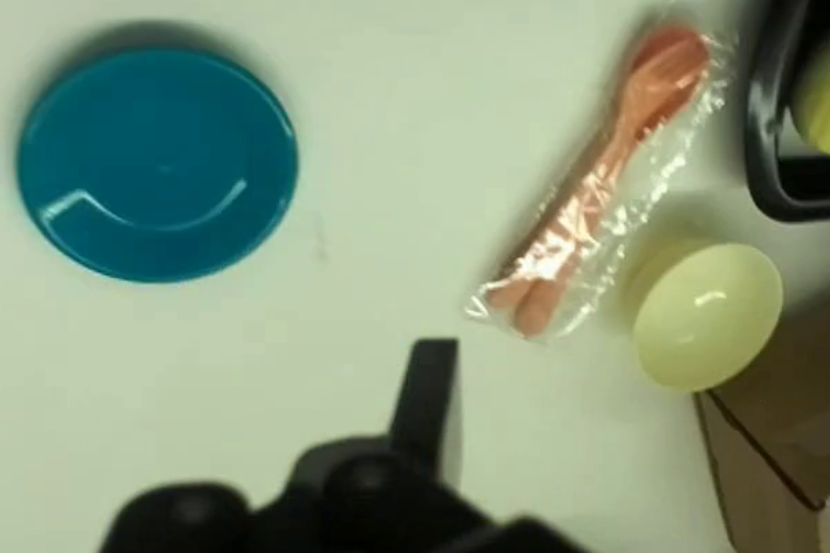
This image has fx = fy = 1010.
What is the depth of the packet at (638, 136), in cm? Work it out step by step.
Real span ≈ 16.6 cm
Endpoints: (515, 332), (706, 30)
Apparent span = √((706 - 515)² + (332 - 30)²) = 357 px
Distance = focal length × real span / apparent span = 1010 × 16.6 / 357 = 47.0 cm
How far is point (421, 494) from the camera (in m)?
0.113
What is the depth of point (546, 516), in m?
0.554
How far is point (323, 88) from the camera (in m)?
0.401
